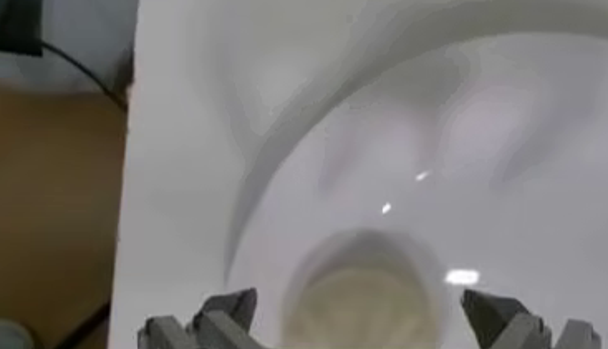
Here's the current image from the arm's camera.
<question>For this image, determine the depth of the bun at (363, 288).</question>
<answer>about 283 millimeters</answer>
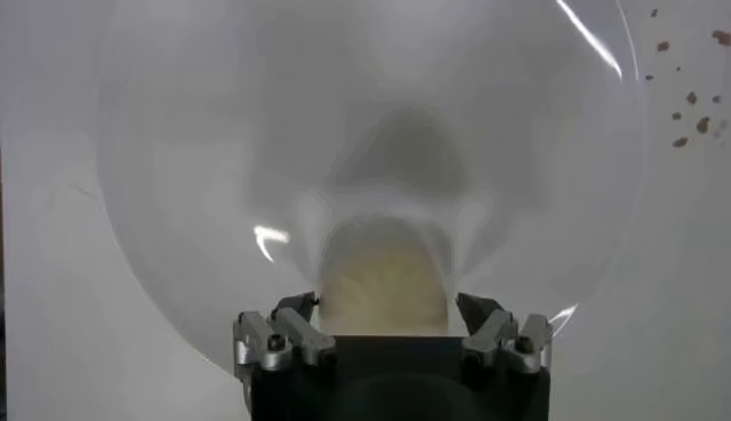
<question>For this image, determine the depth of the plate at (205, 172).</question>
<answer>about 221 millimeters</answer>
